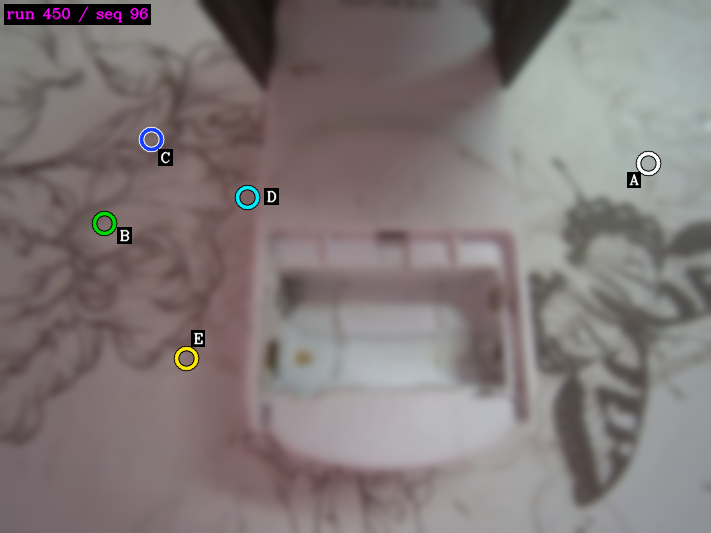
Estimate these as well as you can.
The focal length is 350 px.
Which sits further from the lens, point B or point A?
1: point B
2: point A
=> 1
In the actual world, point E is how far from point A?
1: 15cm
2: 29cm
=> 1
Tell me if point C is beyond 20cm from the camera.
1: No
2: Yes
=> 1
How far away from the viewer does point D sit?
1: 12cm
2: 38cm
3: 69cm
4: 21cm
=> 1
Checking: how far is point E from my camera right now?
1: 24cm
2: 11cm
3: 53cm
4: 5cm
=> 2
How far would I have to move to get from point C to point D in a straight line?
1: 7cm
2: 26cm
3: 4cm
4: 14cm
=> 3
